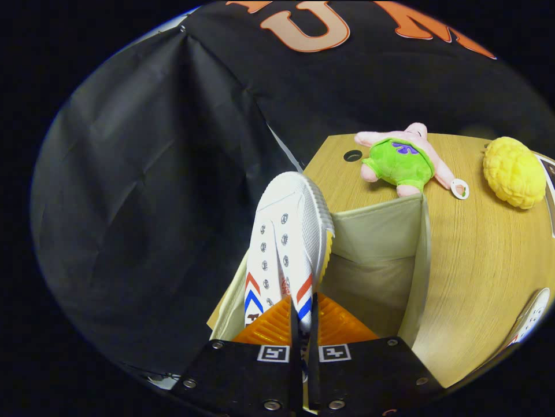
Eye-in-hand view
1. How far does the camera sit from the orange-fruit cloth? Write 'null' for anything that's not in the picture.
null
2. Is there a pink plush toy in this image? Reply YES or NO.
YES.
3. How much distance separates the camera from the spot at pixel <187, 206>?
29 in.
